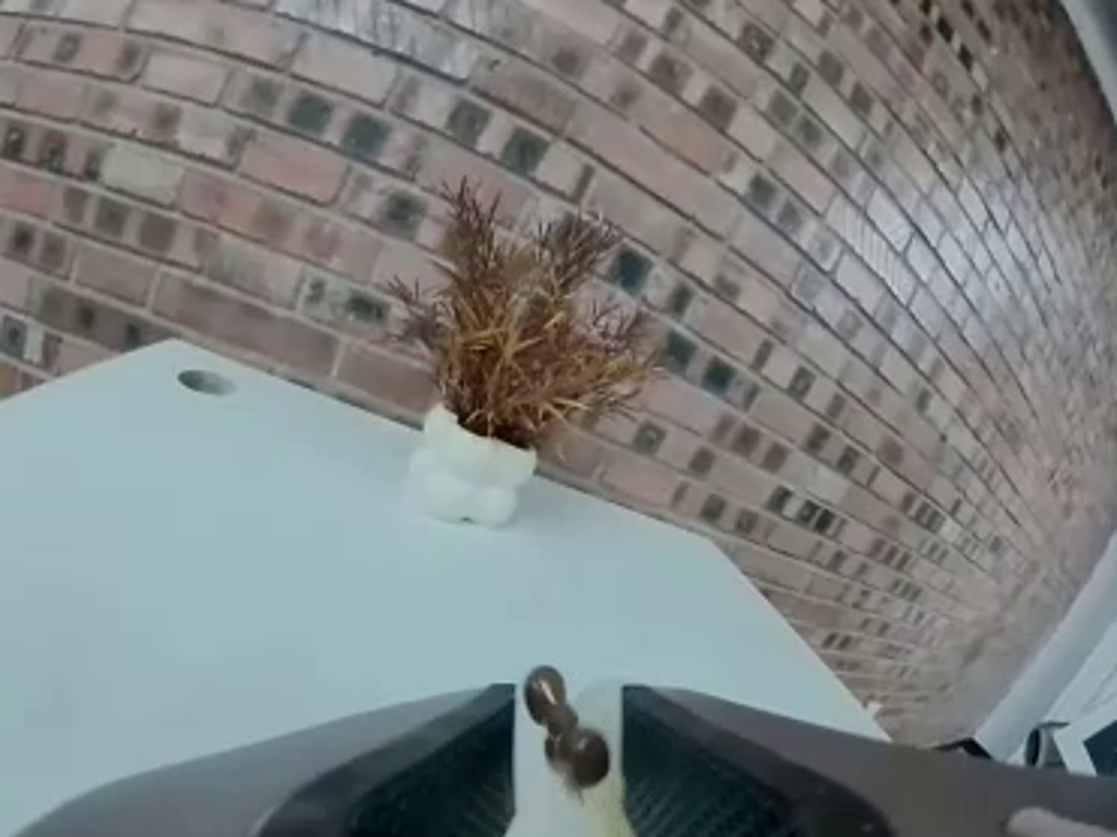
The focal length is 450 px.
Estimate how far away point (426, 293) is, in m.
0.478
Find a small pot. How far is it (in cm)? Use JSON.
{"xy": [465, 474], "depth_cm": 35.9}
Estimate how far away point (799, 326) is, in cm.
60.2
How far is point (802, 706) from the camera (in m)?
0.365
